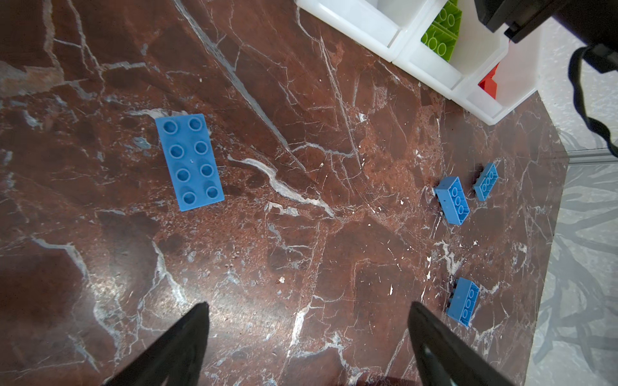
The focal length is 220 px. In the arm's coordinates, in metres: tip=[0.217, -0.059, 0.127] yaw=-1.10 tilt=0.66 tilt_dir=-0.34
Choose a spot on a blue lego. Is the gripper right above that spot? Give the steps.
Blue lego: pixel (183, 130)
Going straight down, the gripper lands at: (240, 248)
Gap right in the picture ≈ -0.045 m
Gap up in the picture ≈ 0.091 m
Picture right, in the arm's axes = (cos(yaw), sin(yaw)) = (cos(-1.10), sin(-1.10)) = (0.454, -0.891)
Picture up, in the arm's axes = (-sin(yaw), cos(yaw)) = (0.891, 0.454)
Move = gap right × picture right + gap up × picture up = -0.045 × (0.454, -0.891) + 0.091 × (0.891, 0.454) = (0.061, 0.081) m
Goal = tip + move = (0.217, -0.059) + (0.061, 0.081) = (0.278, 0.022) m
Distance to move = √(0.061² + 0.081²) = 0.101 m
Lined up (within 0.02 m)? 0.101 ≥ 0.02, so no
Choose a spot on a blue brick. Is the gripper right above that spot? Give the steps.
Blue brick: pixel (460, 308)
Going straight down, the gripper lands at: (240, 248)
Gap right in the picture ≈ 0.335 m
Gap up in the picture ≈ -0.131 m
Picture right, in the arm's axes = (cos(yaw), sin(yaw)) = (cos(-1.10), sin(-1.10)) = (0.454, -0.891)
Picture up, in the arm's axes = (-sin(yaw), cos(yaw)) = (0.891, 0.454)
Move = gap right × picture right + gap up × picture up = 0.335 × (0.454, -0.891) + (-0.131) × (0.891, 0.454) = (0.035, -0.358) m
Goal = tip + move = (0.217, -0.059) + (0.035, -0.358) = (0.252, -0.417) m
Distance to move = √(0.035² + (-0.358)²) = 0.360 m
Lined up (within 0.02 m)? 0.360 ≥ 0.02, so no
